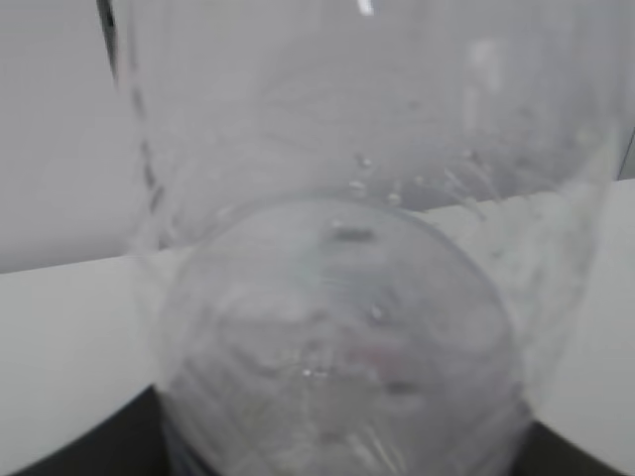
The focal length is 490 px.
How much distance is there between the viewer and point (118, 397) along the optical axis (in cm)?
21.5

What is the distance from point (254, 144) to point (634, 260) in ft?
0.812

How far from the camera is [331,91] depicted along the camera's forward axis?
31.6 centimetres

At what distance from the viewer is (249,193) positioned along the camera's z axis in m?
0.320

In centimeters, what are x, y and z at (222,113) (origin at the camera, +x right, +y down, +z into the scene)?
(-5.9, -6.7, 30.3)

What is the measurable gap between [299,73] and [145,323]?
0.173 metres

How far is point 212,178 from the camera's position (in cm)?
31.3

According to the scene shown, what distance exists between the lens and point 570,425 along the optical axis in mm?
204

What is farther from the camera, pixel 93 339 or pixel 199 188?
pixel 199 188

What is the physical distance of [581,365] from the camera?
0.232m

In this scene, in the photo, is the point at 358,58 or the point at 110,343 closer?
the point at 110,343

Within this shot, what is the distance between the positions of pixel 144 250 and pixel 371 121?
0.172m

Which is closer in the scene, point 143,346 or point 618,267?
point 143,346

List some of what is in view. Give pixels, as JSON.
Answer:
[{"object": "clear bottle wall", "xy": [337, 297]}]

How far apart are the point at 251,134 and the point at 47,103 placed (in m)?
0.114

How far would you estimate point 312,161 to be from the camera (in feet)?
1.072

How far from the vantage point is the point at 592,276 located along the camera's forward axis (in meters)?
0.291

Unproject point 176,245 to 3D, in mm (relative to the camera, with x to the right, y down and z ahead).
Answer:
(-89, 15, 309)
